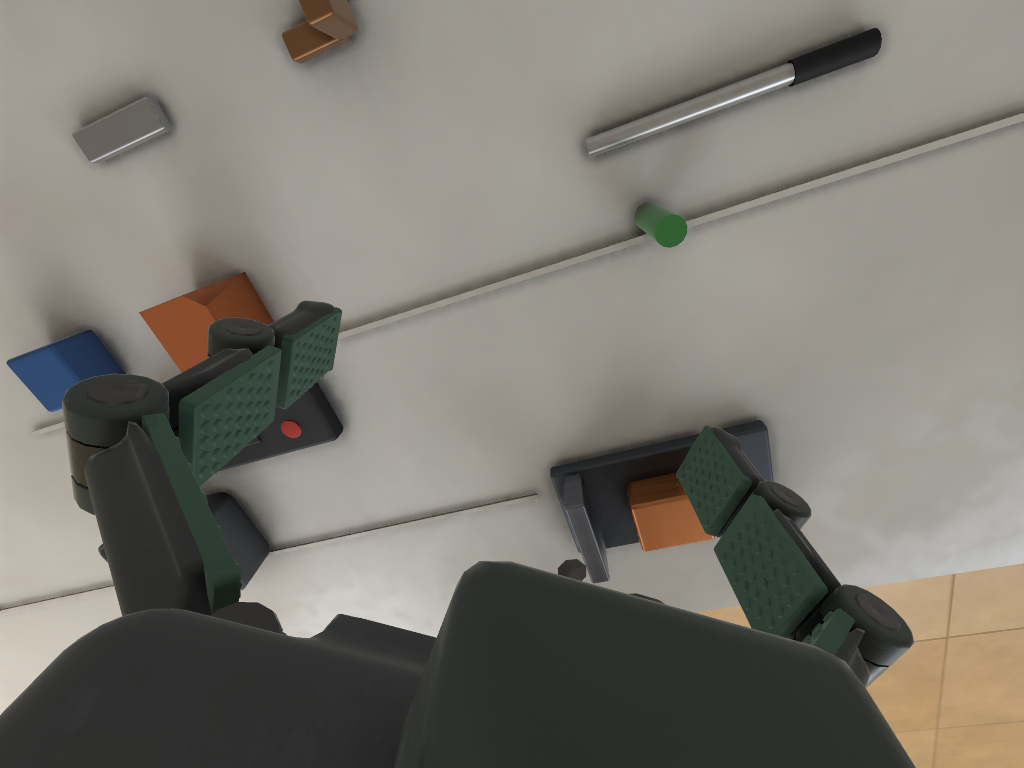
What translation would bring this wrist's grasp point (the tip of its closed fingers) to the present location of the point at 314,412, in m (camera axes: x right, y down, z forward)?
(-0.152, 0.017, 0.175)

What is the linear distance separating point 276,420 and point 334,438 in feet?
0.149

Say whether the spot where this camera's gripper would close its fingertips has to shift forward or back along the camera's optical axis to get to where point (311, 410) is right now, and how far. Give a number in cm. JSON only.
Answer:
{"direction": "forward", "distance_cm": 17.4}

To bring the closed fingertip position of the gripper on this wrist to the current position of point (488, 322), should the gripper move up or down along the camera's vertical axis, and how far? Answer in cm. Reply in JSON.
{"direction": "up", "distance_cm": 4.8}

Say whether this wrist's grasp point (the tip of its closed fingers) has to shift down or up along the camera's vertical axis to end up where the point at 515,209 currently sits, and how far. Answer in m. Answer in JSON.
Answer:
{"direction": "up", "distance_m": 0.114}

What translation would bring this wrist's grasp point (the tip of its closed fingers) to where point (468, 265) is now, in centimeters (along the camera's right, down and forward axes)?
(-3.2, -8.4, 13.4)

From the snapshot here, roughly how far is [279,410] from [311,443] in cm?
3.5

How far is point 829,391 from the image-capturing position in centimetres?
32.9

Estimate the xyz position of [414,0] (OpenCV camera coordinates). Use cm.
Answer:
(-5.2, -20.4, 24.5)

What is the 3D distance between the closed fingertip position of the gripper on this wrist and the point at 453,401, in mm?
189

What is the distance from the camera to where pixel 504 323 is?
1.060 ft

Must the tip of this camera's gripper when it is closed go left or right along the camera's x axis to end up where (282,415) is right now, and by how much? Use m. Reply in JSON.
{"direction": "left", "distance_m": 0.178}

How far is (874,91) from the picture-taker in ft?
0.814

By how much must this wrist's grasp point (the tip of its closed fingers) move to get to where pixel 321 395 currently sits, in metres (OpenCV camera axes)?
(-0.150, 0.004, 0.181)

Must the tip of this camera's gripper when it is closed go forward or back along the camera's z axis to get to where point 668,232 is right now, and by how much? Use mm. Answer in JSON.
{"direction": "forward", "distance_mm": 58}

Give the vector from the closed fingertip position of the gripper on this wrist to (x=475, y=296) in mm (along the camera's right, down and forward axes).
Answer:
(-28, -65, 144)

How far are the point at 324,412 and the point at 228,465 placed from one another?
10.4 cm

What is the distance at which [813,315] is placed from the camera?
30.5cm

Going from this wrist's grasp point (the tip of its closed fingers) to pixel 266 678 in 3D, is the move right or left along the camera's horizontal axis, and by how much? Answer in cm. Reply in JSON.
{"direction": "left", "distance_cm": 2.4}

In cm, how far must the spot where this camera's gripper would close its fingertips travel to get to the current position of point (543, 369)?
16.7
